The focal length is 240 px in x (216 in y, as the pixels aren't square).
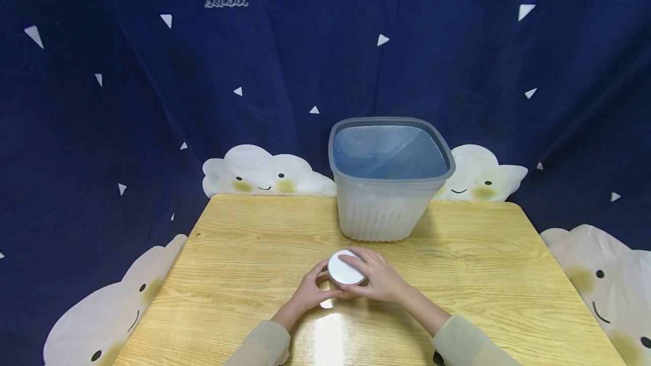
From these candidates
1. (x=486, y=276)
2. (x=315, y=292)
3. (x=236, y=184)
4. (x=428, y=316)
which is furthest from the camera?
(x=236, y=184)

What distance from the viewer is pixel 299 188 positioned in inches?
31.57

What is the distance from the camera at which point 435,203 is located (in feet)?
2.494

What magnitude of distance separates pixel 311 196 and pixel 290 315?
1.371 feet

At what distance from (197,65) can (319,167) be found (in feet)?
1.315

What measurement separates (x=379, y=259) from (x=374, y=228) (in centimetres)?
11.0

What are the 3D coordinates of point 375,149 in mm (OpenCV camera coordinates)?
(147, -101, 669)

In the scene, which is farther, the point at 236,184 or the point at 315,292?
the point at 236,184

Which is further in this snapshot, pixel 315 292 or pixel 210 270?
pixel 210 270

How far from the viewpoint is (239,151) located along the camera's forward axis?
2.244ft

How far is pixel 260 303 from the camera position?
0.568 metres

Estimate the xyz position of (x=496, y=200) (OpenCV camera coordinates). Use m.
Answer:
(0.544, 0.062, 0.761)

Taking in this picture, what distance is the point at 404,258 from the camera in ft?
2.087

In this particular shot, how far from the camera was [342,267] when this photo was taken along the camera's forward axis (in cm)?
49.1

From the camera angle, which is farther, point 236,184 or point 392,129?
point 236,184

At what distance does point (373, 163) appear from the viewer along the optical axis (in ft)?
2.252

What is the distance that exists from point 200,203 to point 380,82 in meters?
0.657

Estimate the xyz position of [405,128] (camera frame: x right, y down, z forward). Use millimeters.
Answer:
(207, -149, 608)

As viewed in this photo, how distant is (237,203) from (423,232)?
1.920 feet

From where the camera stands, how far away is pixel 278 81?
0.533 metres

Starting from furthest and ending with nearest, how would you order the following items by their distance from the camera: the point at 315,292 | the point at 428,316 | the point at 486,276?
the point at 486,276 > the point at 315,292 > the point at 428,316

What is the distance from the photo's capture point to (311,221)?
2.415 feet

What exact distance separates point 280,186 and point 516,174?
0.684 m
